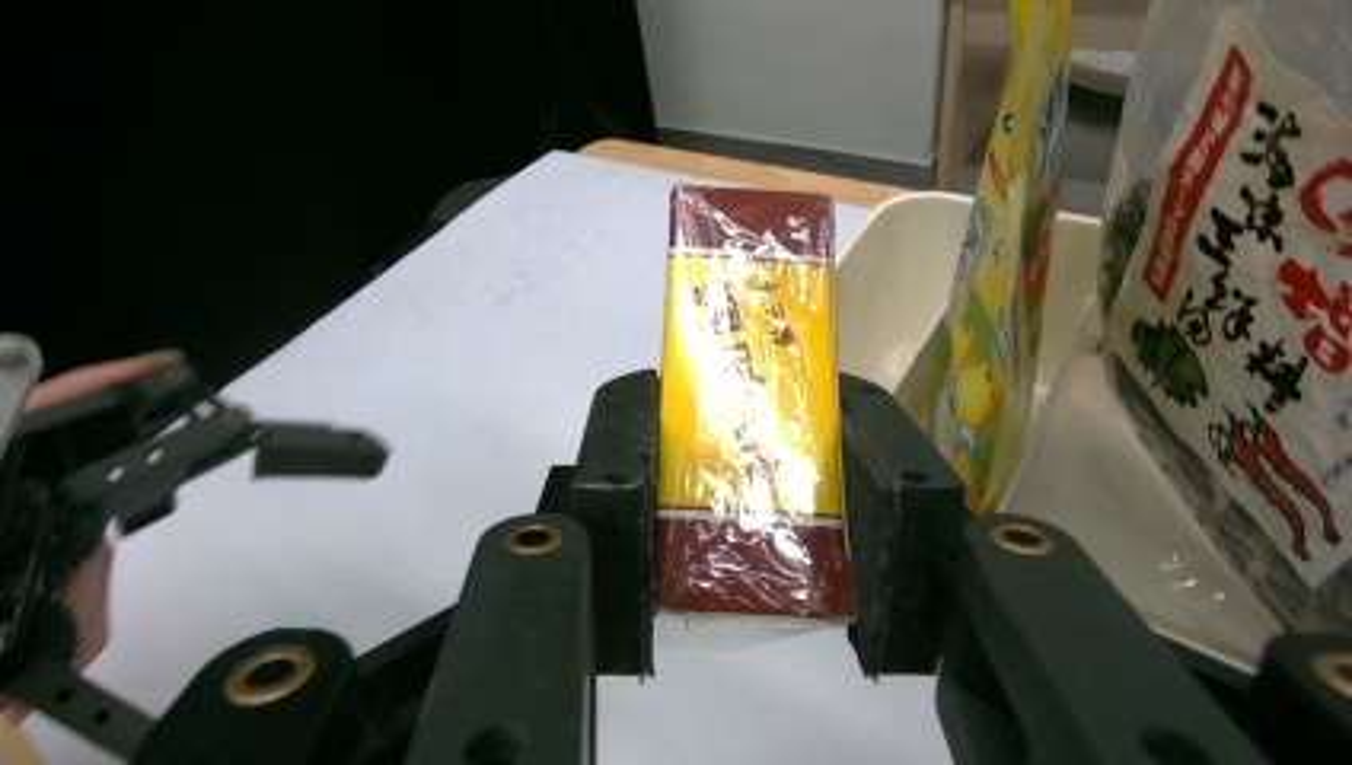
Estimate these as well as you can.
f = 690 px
> What would you say the width of the box is (mm)? Reply in plain English.
About 24 millimetres, judging by the image.
> Pick the farther one: the box or the cream bin. Reply in plain English.
The cream bin lies farther out.
> Give me the direct distance from the cream bin at (903, 294) to the box at (750, 320). Give it in mm. Reply in plain English.
253 millimetres
